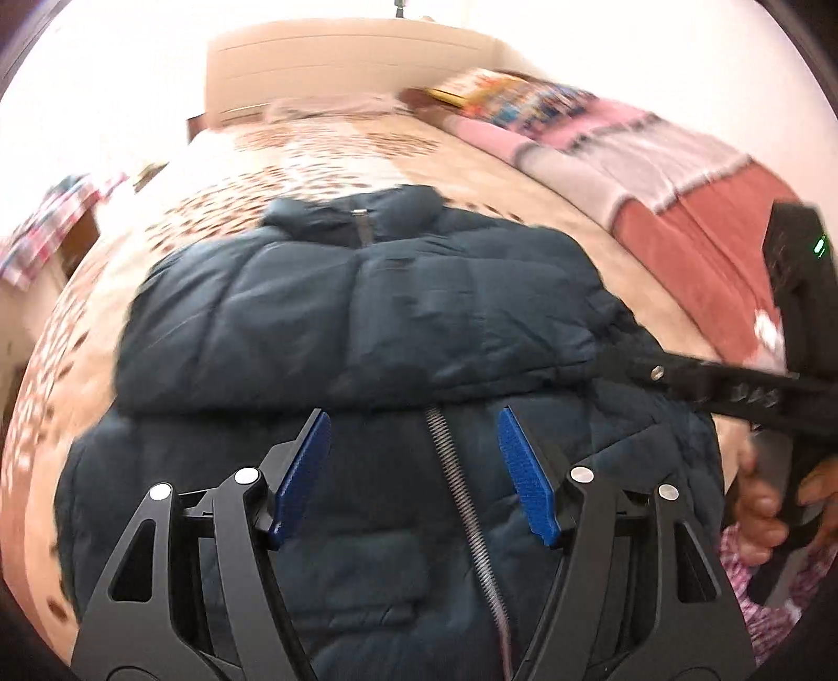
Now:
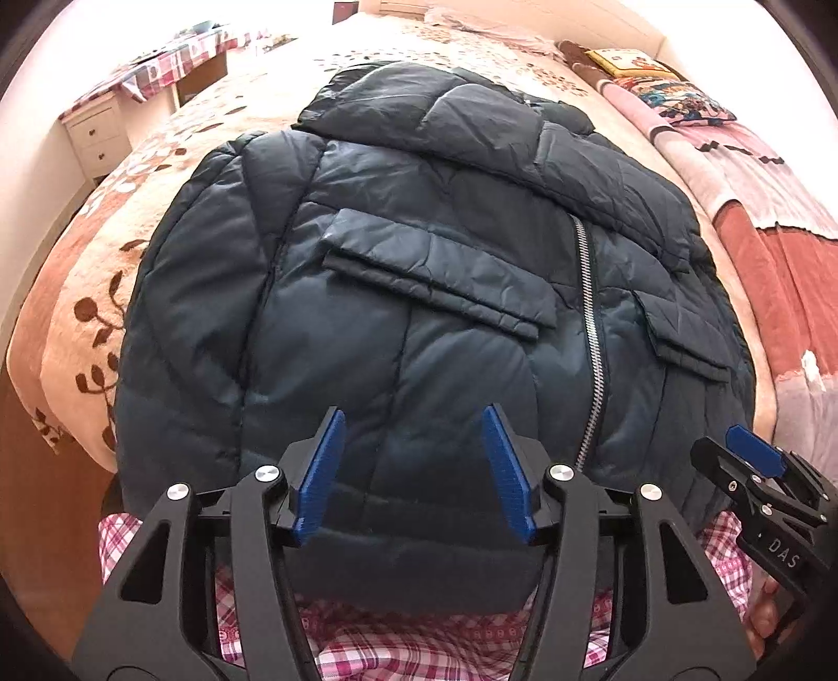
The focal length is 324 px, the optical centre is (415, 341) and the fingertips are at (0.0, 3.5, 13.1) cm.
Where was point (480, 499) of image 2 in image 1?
out of view
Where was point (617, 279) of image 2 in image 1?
[500, 487]
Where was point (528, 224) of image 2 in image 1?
[371, 462]
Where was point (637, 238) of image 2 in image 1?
[514, 386]
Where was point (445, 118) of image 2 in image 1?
[225, 347]
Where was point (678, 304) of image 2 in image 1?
[594, 451]
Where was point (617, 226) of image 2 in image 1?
[481, 392]
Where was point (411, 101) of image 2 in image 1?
[184, 335]
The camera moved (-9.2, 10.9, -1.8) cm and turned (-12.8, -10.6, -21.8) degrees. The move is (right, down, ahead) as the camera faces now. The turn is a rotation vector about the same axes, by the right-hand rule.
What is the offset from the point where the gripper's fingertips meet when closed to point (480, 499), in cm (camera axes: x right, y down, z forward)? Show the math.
Match in image 1: out of view, so can't triangulate
Depth by eye: about 14.0 cm
Right of the camera: about 3.1 cm
Down from the camera: about 7.6 cm
From the fingertips = (right, down, depth) - fingertips = (3.1, 7.6, 14.0) - (0.0, 3.5, 13.1) = (3.1, 4.1, 0.9) cm
If I closed now, would that point be between the fingertips? no
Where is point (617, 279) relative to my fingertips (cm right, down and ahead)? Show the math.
Match in image 1: (500, 487)
Lens distortion: too large to triangulate
Depth by eye: about 19.8 cm
Right of the camera: about 14.7 cm
Down from the camera: about -4.5 cm
From the fingertips = (right, down, depth) - fingertips = (14.7, -4.5, 19.8) - (0.0, 3.5, 13.1) = (14.7, -8.0, 6.7) cm
If I closed now, would that point be between the fingertips? no
